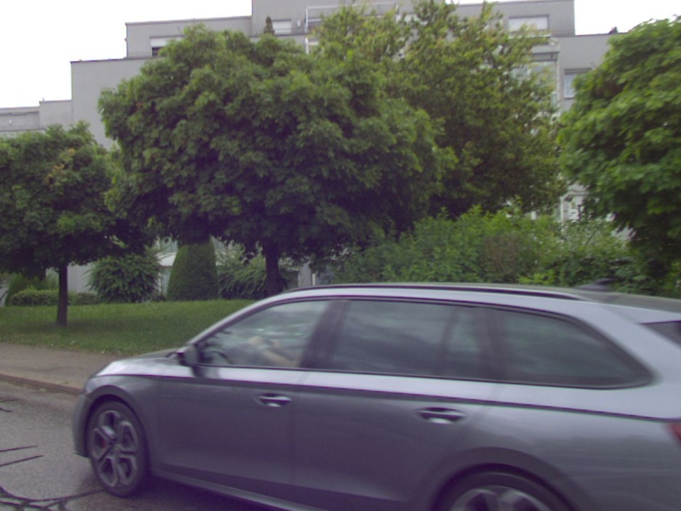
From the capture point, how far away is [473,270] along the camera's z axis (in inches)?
360

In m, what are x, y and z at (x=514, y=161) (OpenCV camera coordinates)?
(3.08, -1.66, 12.76)

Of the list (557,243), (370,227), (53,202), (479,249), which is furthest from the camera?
(53,202)

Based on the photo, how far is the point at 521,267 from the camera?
8608 mm

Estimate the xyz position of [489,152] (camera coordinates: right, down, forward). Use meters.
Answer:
(2.73, -1.88, 13.17)

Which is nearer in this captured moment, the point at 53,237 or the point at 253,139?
the point at 253,139

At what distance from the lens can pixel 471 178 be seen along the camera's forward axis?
12.2 m

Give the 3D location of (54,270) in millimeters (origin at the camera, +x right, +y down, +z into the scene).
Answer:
(-6634, 327, 14688)

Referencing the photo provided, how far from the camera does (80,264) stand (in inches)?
601

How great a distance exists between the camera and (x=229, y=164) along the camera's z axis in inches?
429

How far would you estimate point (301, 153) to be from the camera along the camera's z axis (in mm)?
9161

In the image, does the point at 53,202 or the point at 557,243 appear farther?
the point at 53,202

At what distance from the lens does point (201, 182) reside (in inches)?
381

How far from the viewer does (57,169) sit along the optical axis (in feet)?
44.5

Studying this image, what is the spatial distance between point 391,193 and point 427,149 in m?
0.87

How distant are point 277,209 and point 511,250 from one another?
3.11m

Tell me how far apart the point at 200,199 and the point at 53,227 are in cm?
557

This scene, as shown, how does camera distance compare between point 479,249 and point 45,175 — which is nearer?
point 479,249

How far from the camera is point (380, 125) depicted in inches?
368

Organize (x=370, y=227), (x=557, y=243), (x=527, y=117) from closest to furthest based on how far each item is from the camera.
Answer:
(x=557, y=243) → (x=370, y=227) → (x=527, y=117)

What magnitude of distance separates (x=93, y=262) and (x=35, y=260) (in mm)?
1366

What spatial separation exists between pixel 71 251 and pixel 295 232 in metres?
6.62

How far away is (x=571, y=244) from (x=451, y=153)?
288cm
